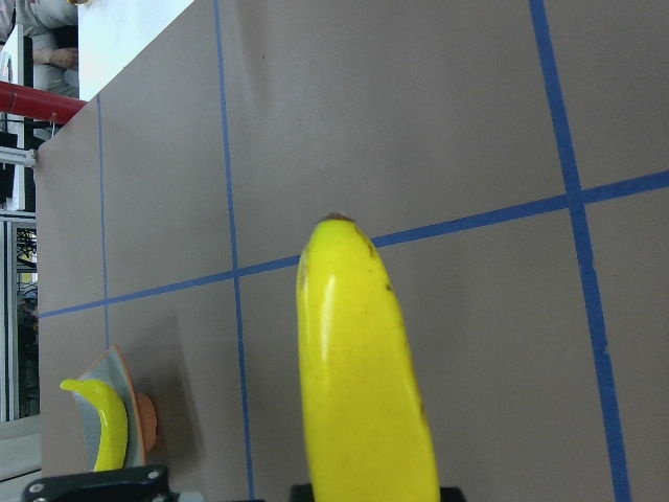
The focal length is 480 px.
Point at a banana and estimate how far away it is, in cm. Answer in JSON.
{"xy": [370, 452], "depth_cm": 13.7}
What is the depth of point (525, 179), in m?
0.36
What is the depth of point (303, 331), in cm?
15.8
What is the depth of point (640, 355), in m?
0.30
